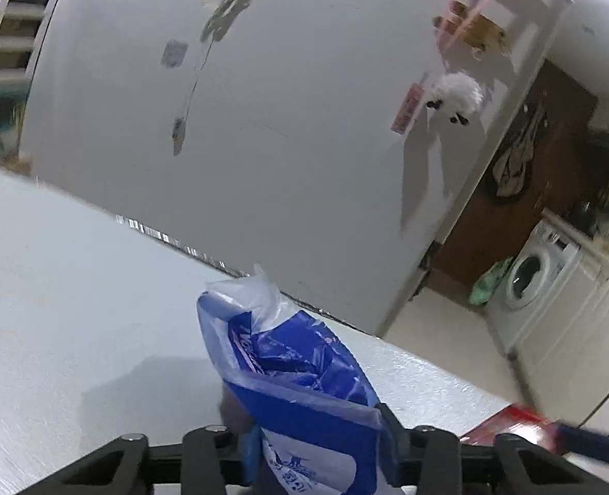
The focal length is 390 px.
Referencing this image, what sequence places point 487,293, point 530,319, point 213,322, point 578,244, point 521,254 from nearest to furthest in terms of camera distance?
point 213,322
point 578,244
point 530,319
point 521,254
point 487,293

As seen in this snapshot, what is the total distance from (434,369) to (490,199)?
106.52 inches

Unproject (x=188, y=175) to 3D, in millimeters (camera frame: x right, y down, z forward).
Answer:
(-255, -167, 821)

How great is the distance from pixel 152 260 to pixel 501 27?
72.9 centimetres

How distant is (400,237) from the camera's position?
2.522 ft

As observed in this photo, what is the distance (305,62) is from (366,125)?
0.571 ft

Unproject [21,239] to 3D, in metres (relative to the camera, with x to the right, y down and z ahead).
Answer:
(-0.198, -0.017, 0.218)

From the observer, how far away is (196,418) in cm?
15.7

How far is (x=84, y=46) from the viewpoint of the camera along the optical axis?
761mm

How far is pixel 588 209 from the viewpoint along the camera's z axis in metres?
2.09

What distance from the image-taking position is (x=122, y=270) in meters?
0.23

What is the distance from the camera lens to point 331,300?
847mm

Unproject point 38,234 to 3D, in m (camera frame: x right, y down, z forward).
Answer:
(-0.190, -0.019, 0.231)

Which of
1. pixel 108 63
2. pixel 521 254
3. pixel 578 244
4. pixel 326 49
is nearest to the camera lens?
pixel 326 49

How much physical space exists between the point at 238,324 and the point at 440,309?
2.39m

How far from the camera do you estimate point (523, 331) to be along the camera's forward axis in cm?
200.2

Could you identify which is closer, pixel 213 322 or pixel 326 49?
pixel 213 322

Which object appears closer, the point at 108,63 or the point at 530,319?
the point at 108,63

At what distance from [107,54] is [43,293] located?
2.728 feet

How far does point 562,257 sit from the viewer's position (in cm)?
190.3

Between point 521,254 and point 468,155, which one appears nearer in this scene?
point 468,155

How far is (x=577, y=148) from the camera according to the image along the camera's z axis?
233.4 centimetres

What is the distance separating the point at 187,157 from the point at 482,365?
1.86 m
